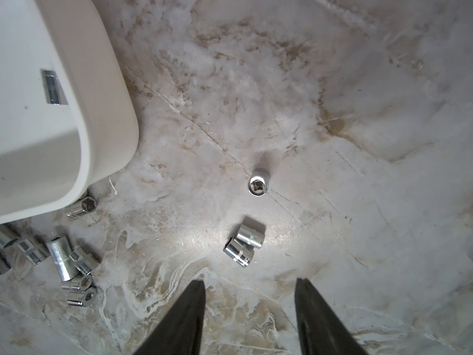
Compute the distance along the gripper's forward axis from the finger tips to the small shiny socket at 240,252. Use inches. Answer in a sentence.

The axial distance from the jaws to the small shiny socket at 240,252 is 2.9 inches.

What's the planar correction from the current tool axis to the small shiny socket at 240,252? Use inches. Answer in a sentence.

It's 0.4 inches to the left and 2.1 inches down in the gripper's frame.

